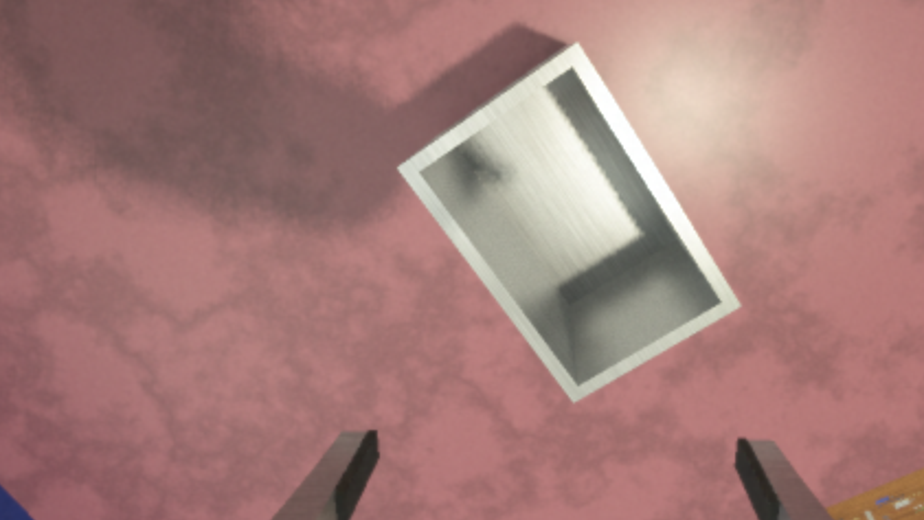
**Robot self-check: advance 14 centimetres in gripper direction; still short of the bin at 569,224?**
yes

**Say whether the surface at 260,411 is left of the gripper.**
yes

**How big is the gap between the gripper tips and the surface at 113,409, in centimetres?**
35.9 centimetres

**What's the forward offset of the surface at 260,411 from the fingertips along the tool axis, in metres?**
0.210 metres

